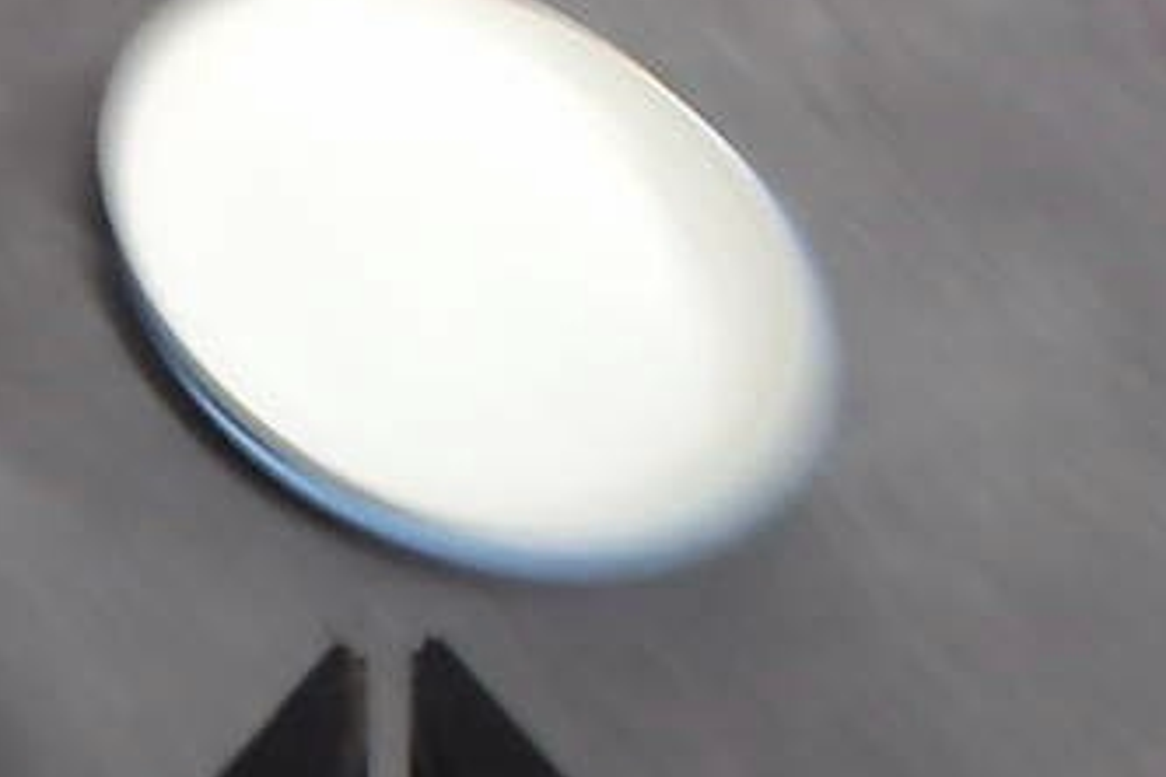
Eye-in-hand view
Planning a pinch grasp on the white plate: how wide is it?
That'd be about 0.233 m.
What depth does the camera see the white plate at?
0.476 m, roughly.
